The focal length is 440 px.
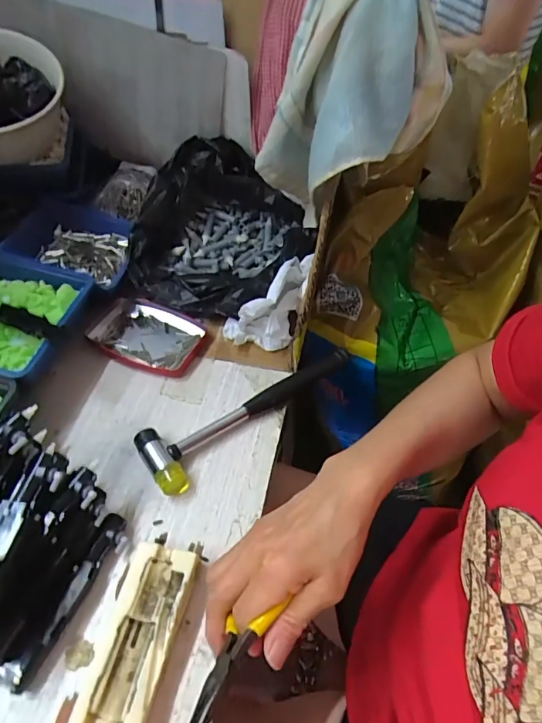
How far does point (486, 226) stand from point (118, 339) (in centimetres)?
51.8

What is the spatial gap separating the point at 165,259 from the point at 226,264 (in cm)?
7.7

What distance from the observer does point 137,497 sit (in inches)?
14.98

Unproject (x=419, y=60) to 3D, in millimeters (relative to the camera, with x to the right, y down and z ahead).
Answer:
(130, -264, 388)

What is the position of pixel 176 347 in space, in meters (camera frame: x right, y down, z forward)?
(-0.104, -0.016, 0.484)

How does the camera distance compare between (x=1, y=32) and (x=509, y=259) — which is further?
(x=509, y=259)

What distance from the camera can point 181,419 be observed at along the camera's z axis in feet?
1.416

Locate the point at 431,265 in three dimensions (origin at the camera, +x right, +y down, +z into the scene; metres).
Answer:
(0.258, -0.154, 0.709)

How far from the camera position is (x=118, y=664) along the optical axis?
0.961 ft

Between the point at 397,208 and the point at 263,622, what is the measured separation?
533 mm

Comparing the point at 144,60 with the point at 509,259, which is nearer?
the point at 144,60

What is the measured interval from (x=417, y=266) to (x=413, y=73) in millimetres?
378

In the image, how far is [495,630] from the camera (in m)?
0.227

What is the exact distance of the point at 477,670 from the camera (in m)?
0.226

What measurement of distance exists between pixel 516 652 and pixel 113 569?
27.3cm

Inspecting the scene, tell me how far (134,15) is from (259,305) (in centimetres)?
43.8

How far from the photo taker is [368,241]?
23.73 inches

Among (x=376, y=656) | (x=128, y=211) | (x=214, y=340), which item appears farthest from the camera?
(x=128, y=211)

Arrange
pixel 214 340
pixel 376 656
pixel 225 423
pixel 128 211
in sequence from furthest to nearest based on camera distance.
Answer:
pixel 128 211, pixel 214 340, pixel 225 423, pixel 376 656

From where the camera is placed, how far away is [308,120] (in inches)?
18.70

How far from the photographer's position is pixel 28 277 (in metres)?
0.480

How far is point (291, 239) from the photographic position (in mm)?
528

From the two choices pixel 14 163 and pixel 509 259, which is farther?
pixel 509 259
